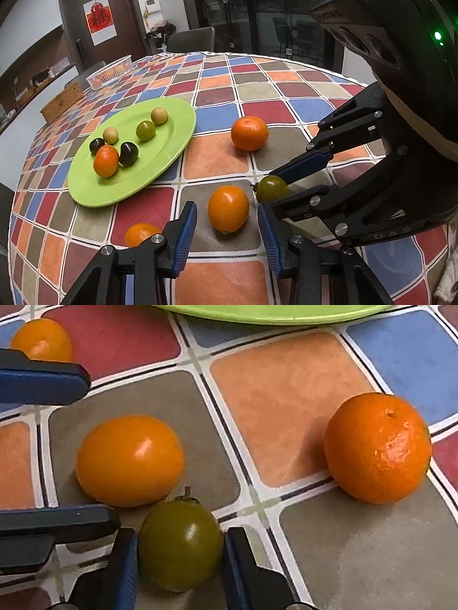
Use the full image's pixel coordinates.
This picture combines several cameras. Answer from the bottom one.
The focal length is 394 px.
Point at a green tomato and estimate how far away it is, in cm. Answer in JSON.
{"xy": [179, 545], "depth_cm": 10.5}
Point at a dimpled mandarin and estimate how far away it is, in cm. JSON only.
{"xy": [378, 447], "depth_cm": 11.4}
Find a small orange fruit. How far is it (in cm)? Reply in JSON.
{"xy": [41, 341], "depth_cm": 16.0}
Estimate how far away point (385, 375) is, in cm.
16.7
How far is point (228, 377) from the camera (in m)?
0.172
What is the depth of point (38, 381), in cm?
12.2
